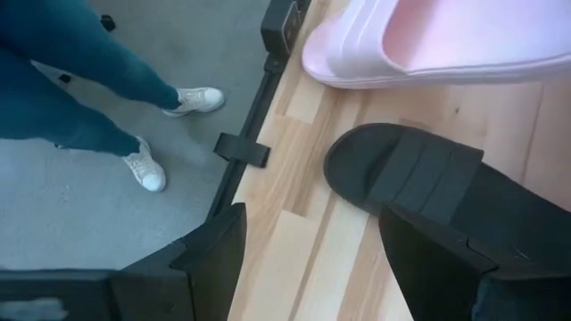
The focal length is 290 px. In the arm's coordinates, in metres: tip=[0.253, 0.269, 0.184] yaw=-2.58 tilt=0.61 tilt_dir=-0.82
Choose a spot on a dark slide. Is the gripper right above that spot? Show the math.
Dark slide: pixel (397, 165)
Where the gripper would land: (322, 224)
Gap right in the picture ≈ 0.067 m
Gap up in the picture ≈ 0.051 m
Picture right, in the arm's axes = (cos(yaw), sin(yaw)) = (cos(-2.58), sin(-2.58)) = (-0.846, -0.533)
Picture up, in the arm's axes = (-sin(yaw), cos(yaw)) = (0.533, -0.846)
Move = gap right × picture right + gap up × picture up = 0.067 × (-0.846, -0.533) + 0.051 × (0.533, -0.846) = (-0.029, -0.079) m
Goal = tip + move = (0.253, 0.269) + (-0.029, -0.079) = (0.224, 0.190) m
Distance to move = √((-0.029)² + (-0.079)²) = 0.084 m
Lined up (within 0.02 m)? 0.084 ≥ 0.02, so no
